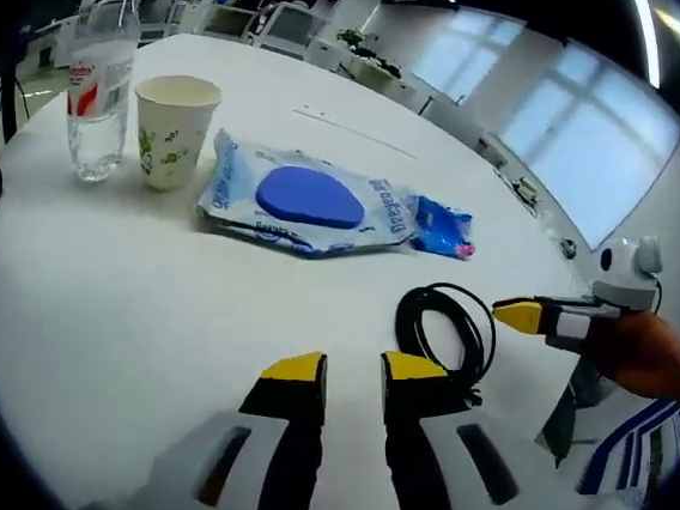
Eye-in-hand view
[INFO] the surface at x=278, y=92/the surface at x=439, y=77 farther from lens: the surface at x=439, y=77
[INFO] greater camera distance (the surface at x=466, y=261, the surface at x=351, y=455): the surface at x=466, y=261
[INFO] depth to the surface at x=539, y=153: 1.80m
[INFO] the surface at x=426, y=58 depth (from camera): 2.99m
